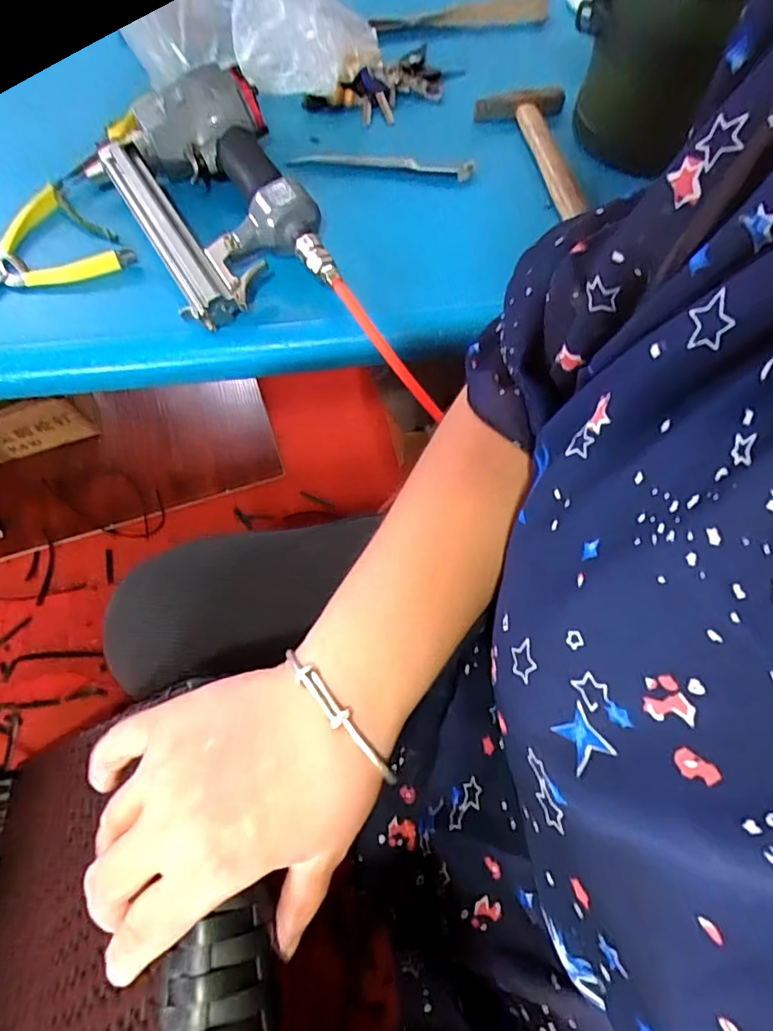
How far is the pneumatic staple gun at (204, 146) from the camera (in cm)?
49.0
